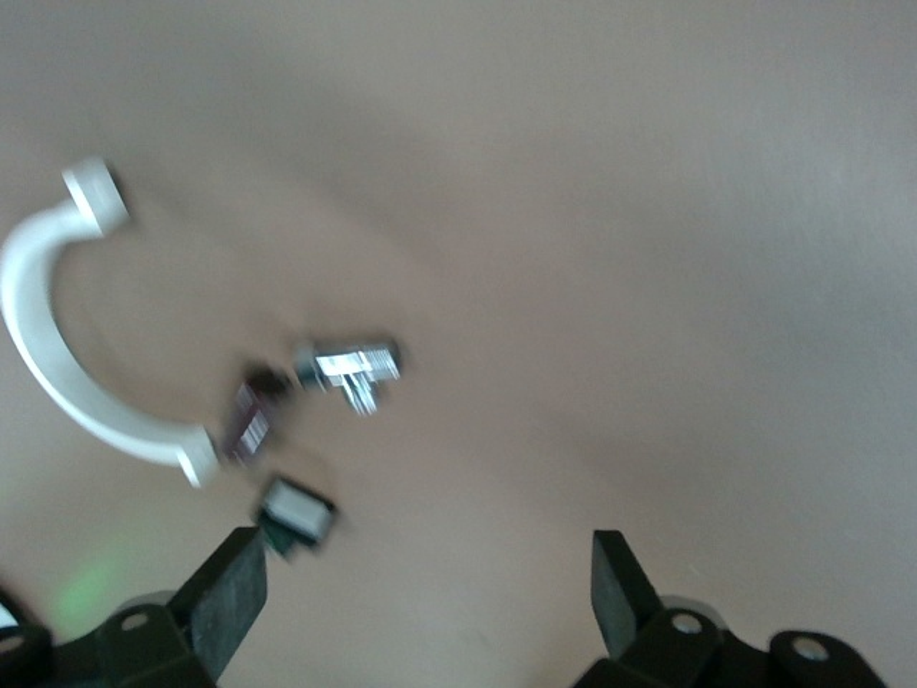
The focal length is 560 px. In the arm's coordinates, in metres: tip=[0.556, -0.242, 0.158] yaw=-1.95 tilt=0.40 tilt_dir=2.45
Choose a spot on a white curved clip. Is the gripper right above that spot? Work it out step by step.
White curved clip: pixel (58, 346)
Where the gripper would land: (481, 329)
Gap right in the picture: about -0.273 m
Gap up in the picture: about -0.023 m
Picture right, in the arm's axes = (cos(yaw), sin(yaw)) = (cos(-1.95), sin(-1.95)) = (-0.370, -0.929)
Picture up, in the arm's axes = (-sin(yaw), cos(yaw)) = (0.929, -0.370)
Move = gap right * picture right + gap up * picture up = -0.273 * (-0.370, -0.929) + (-0.023) * (0.929, -0.370) = (0.080, 0.262) m
New position = tip + move = (0.556, -0.242) + (0.080, 0.262) = (0.636, 0.020) m
Distance to move = sqrt(0.080^2 + 0.262^2) = 0.274 m
Lined up (within 0.02 m)? 0.274 >= 0.02, so no
